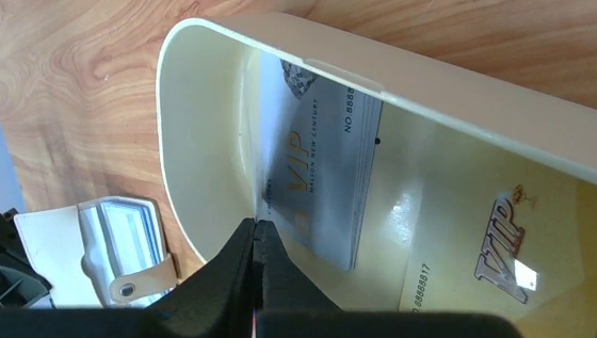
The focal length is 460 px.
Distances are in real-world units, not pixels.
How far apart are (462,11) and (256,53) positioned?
0.275ft

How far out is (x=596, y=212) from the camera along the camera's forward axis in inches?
4.31

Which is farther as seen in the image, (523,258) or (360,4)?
(360,4)

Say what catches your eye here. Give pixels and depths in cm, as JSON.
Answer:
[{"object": "grey-blue card", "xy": [324, 167], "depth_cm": 17.5}]

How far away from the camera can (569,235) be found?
0.377 feet

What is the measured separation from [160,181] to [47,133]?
0.980 feet

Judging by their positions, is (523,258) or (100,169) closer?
(523,258)

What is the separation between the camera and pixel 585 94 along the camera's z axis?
0.368 feet

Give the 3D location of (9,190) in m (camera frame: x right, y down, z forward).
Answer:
(-0.530, 0.039, 0.810)

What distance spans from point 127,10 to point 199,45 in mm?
140

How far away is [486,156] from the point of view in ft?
0.413

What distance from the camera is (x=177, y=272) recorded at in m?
0.337

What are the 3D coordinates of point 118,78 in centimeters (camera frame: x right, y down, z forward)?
(-12.8, -6.5, 32.0)

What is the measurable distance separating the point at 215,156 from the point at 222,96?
0.027 meters

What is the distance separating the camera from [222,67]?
0.607 feet

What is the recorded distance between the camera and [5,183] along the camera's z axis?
0.806 m

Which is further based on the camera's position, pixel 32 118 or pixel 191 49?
pixel 32 118

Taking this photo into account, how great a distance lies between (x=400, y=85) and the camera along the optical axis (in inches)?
4.05
